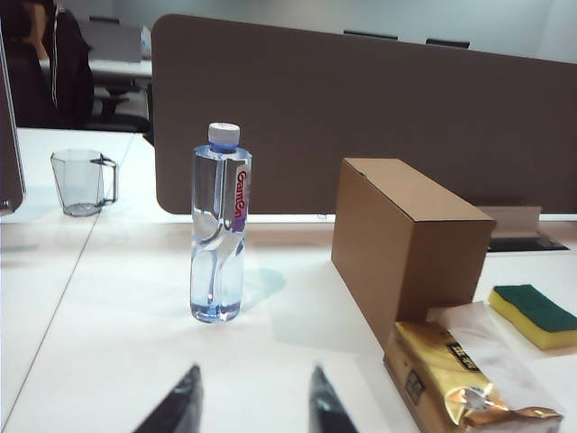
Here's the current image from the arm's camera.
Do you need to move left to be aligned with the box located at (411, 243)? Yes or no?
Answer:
No.
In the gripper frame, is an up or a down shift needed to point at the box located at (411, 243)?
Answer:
Down.
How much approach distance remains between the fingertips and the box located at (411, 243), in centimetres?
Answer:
28 centimetres.
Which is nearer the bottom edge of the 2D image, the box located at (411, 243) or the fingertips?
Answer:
The fingertips.
